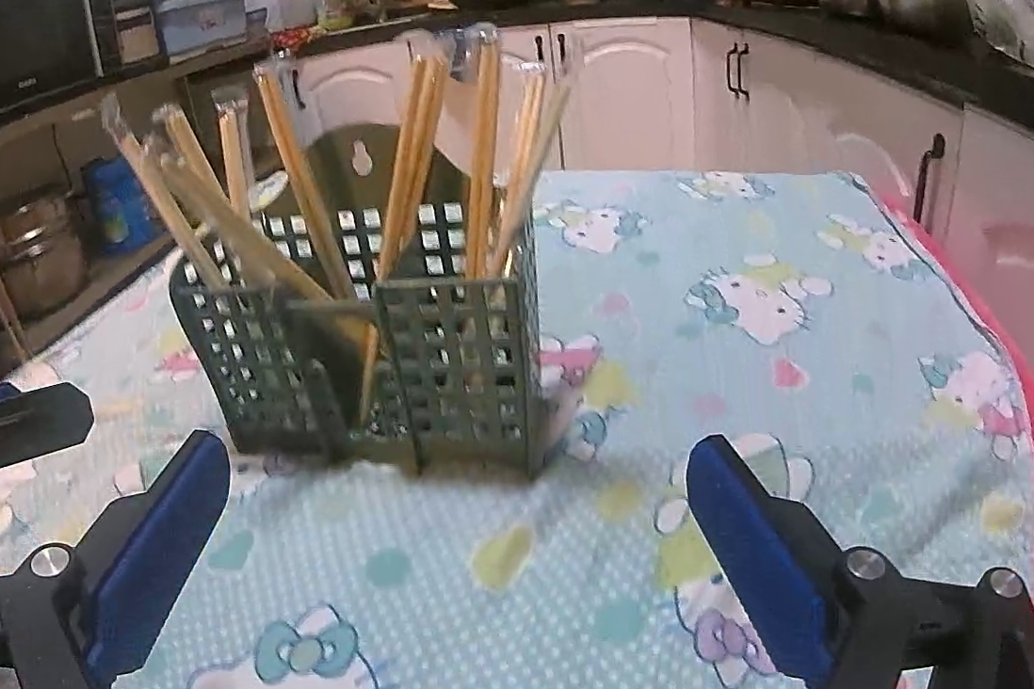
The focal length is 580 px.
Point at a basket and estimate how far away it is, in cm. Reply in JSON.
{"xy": [460, 370], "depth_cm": 25.4}
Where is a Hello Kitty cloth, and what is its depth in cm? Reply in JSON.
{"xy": [455, 676], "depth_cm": 18.0}
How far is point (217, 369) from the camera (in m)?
0.28
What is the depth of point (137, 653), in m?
0.06
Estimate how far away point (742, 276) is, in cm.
40.2
